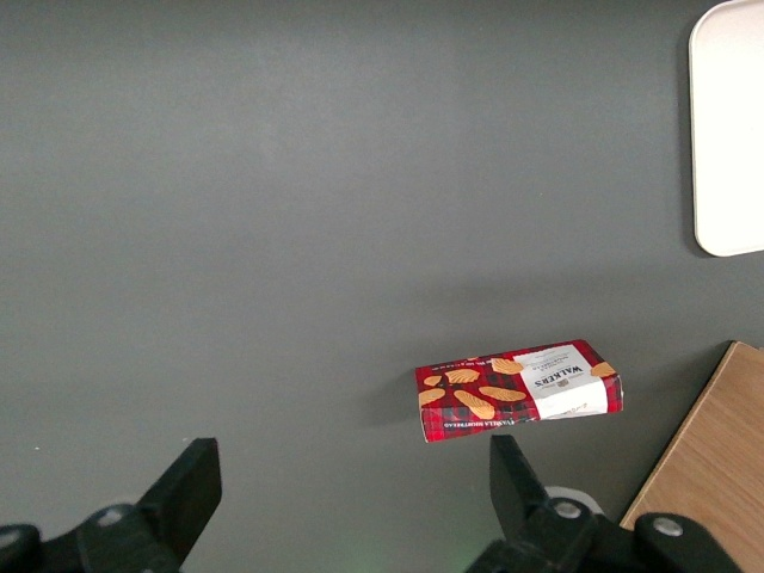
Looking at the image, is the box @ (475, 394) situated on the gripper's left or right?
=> right
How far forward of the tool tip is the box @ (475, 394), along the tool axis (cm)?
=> 33.2
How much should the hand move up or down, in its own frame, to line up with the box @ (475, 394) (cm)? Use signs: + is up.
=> -11.7
